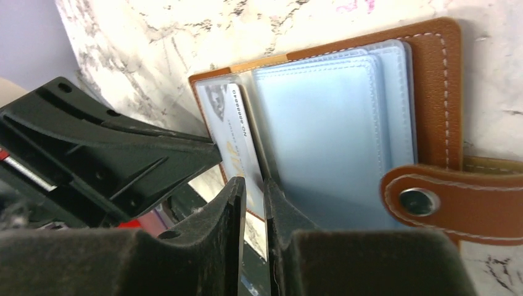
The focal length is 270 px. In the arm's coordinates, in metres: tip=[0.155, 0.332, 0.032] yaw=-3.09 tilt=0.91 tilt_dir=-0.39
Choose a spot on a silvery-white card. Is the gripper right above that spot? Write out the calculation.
Silvery-white card: pixel (218, 92)
Spot straight below the gripper: (277, 171)
Error right in the picture ≈ -0.033 m
Error up in the picture ≈ 0.043 m
Picture right, in the arm's axes = (cos(yaw), sin(yaw)) = (cos(-3.09), sin(-3.09)) = (-0.999, -0.052)
Picture up, in the arm's axes = (-sin(yaw), cos(yaw)) = (0.052, -0.999)
Move = error right · picture right + error up · picture up = -0.033 · (-0.999, -0.052) + 0.043 · (0.052, -0.999) = (0.035, -0.041) m
Target = tip + move = (0.155, 0.332) + (0.035, -0.041) = (0.190, 0.291) m
Distance to move = √(0.035² + (-0.041)²) = 0.054 m
Lined up (within 0.02 m)? 0.054 ≥ 0.02, so no
